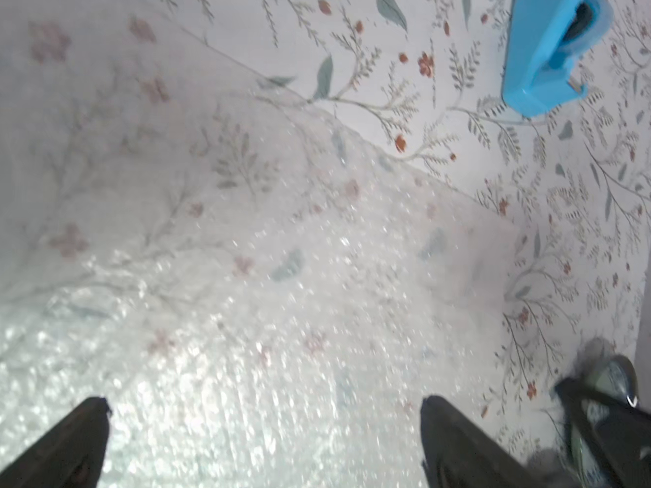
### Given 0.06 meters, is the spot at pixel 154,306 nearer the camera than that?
nope

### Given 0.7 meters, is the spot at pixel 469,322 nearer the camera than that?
yep

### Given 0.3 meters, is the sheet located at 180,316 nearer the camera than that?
yep

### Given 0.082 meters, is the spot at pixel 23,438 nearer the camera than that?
nope

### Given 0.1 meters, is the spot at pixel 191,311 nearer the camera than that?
nope

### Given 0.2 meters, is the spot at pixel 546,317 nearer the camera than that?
nope

